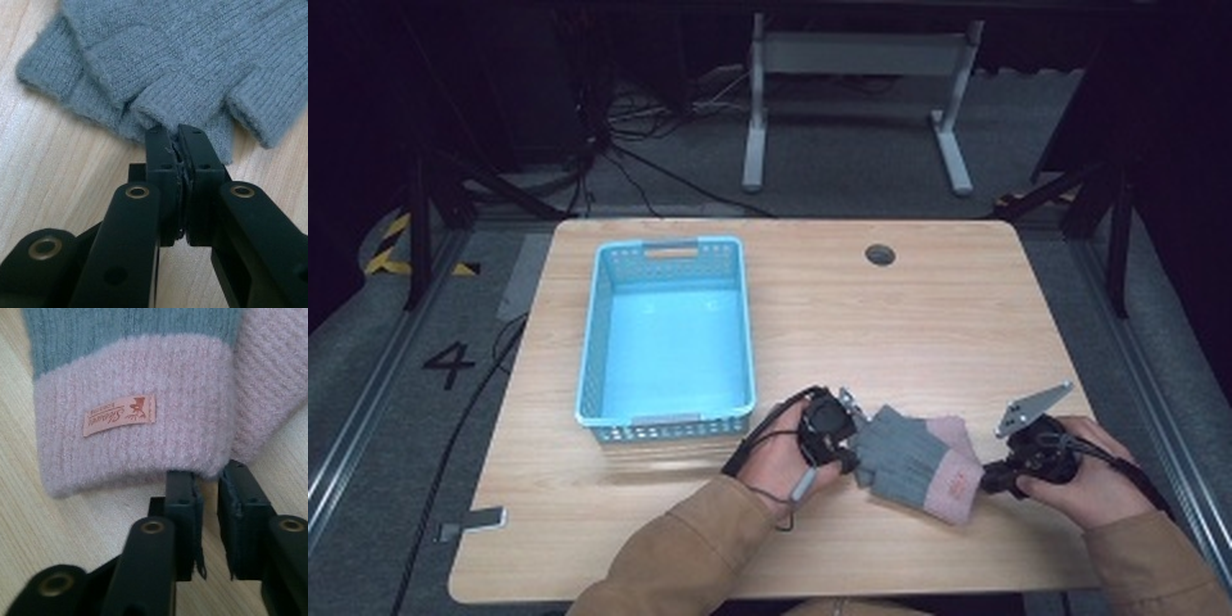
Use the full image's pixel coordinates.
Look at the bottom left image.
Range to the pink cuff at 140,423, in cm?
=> 10.6 cm
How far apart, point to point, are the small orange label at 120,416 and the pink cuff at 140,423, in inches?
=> 0.3 in
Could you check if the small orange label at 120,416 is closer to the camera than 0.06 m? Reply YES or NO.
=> NO
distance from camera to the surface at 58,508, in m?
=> 0.133 m
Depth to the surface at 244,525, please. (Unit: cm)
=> 7.1 cm
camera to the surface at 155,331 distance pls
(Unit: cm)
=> 11.1 cm
